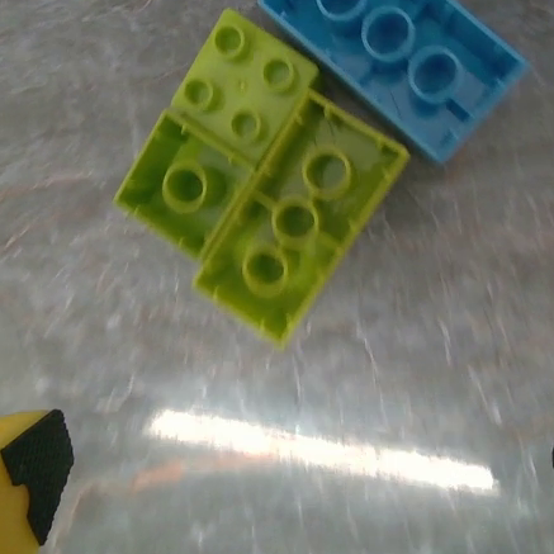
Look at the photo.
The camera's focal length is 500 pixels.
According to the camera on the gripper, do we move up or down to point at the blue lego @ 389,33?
up
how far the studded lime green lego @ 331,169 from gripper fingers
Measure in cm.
approximately 7.1 cm
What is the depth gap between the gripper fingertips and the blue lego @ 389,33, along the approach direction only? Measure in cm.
approximately 7.2 cm
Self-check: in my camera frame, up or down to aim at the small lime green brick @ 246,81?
up
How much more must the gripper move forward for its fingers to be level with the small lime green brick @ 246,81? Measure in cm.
approximately 7.3 cm
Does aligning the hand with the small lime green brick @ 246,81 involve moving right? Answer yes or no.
no
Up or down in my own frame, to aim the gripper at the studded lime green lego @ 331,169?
up
